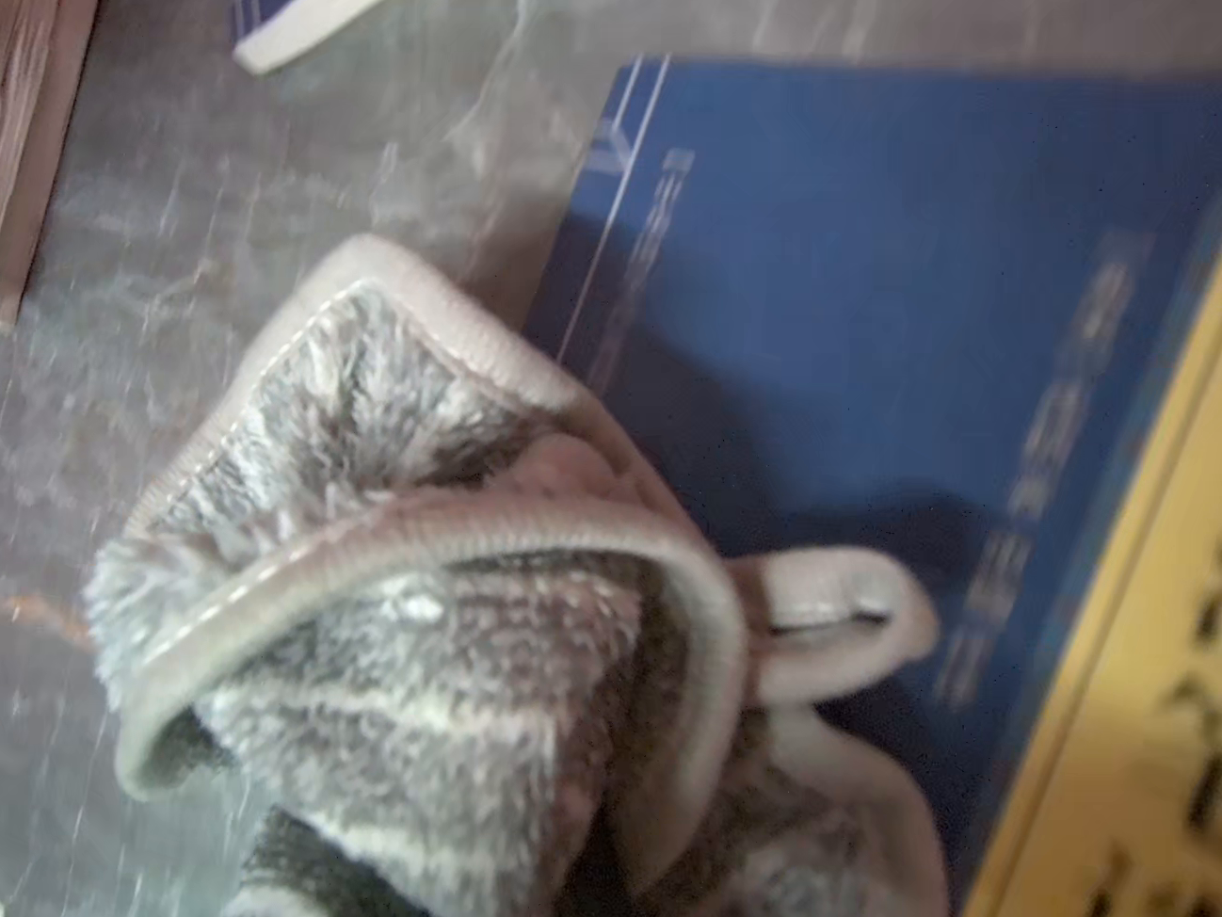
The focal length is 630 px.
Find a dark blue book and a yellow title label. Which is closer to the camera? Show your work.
Dark blue book: at (876, 287), depth ~ 9.3 cm
Yellow title label: at (1209, 883), depth ~ 6.9 cm
Depths: 6.9 < 9.3
Answer: yellow title label
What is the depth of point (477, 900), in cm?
6.2
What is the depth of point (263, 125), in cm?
17.3
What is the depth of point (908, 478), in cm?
8.7
